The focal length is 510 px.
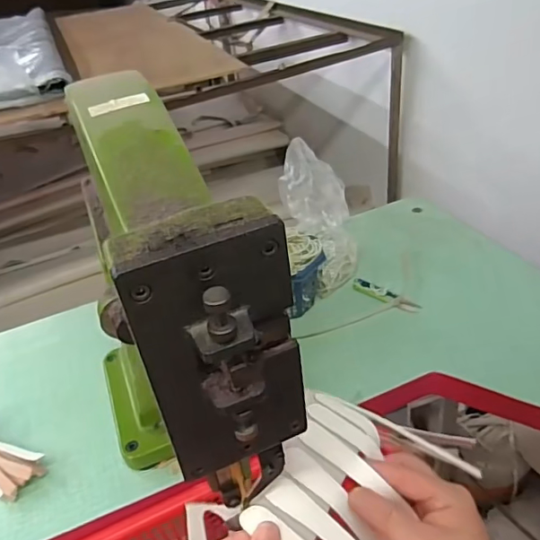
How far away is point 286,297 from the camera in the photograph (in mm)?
248

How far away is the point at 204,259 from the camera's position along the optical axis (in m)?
0.22

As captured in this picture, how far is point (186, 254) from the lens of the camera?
215 millimetres

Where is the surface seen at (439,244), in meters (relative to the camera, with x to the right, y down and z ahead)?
(0.263, -0.040, 0.792)

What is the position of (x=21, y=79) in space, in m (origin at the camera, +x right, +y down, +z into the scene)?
(-0.596, -0.456, 1.226)

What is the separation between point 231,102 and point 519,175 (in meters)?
1.54

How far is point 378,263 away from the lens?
791 millimetres

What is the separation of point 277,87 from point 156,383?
2140 mm

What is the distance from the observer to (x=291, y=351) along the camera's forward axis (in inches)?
10.59

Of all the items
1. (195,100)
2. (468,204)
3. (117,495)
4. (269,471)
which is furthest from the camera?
(468,204)

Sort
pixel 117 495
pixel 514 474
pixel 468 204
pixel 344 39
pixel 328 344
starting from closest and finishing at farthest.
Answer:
pixel 117 495, pixel 328 344, pixel 514 474, pixel 468 204, pixel 344 39

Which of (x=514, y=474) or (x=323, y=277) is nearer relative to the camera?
(x=323, y=277)

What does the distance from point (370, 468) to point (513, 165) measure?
116.9 cm

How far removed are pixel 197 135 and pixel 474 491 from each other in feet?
5.99

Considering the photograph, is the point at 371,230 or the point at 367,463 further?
the point at 371,230

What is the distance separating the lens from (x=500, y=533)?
1.03 meters

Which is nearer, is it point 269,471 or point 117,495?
point 269,471

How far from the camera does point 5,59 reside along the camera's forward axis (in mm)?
1198

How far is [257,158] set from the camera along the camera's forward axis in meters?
2.11

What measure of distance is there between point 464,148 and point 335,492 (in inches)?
50.05

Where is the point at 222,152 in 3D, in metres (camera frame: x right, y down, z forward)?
(-0.204, -0.512, 2.223)

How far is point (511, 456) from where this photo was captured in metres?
1.07

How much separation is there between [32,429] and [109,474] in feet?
0.40
